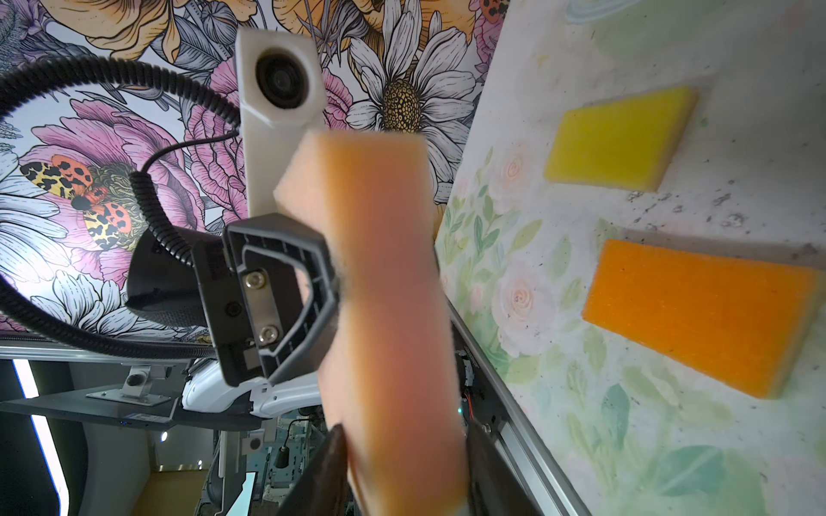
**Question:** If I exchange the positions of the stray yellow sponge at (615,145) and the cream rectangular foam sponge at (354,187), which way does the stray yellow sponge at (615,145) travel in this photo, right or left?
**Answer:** Left

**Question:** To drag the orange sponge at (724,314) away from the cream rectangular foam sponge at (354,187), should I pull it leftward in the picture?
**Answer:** No

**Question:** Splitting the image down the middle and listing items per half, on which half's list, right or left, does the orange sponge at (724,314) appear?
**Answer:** Right

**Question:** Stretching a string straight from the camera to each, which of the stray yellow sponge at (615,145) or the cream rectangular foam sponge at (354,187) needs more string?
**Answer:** The stray yellow sponge

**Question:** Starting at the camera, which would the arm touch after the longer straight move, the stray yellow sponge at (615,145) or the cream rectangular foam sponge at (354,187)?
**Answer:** The stray yellow sponge

